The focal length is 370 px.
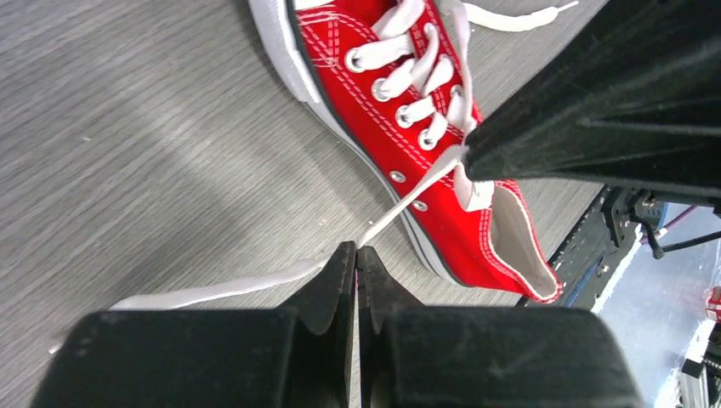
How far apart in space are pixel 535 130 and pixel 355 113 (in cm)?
8.2

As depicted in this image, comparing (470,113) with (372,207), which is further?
(372,207)

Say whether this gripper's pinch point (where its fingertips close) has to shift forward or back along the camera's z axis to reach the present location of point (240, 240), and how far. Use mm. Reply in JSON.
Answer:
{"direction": "forward", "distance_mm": 35}

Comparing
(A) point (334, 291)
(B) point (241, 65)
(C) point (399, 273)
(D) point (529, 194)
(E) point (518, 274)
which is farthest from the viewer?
(D) point (529, 194)

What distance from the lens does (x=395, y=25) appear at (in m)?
0.16

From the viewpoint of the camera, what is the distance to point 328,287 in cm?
9.4

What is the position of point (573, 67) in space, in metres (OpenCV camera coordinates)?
(0.056, -0.036, 0.096)

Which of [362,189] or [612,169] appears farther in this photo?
[362,189]

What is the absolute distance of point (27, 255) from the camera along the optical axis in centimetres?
13.9

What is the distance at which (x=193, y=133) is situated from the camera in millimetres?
164

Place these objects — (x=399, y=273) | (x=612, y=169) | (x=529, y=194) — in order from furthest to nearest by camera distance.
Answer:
(x=529, y=194)
(x=399, y=273)
(x=612, y=169)

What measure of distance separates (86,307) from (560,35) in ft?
1.22

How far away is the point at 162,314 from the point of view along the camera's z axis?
0.112 feet

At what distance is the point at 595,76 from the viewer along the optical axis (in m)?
0.09

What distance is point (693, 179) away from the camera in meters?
0.11

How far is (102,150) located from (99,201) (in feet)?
0.07

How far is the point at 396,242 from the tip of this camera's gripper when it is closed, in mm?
97

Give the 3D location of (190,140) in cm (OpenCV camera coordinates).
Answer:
(-7.6, -2.9, 16.4)

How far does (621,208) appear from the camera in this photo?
405 mm

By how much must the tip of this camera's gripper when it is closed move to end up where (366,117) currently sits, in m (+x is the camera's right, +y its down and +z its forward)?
(0.006, -0.057, 0.014)

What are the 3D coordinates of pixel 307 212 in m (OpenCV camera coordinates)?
(-0.029, 0.004, 0.203)

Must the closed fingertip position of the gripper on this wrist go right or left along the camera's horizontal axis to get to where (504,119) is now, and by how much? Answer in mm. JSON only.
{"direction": "right", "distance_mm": 47}

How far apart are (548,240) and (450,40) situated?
0.24m

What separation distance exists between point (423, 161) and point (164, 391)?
0.15m

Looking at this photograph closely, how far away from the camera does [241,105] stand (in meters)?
0.17

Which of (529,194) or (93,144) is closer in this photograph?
(93,144)

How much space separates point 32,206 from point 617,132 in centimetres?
20.1
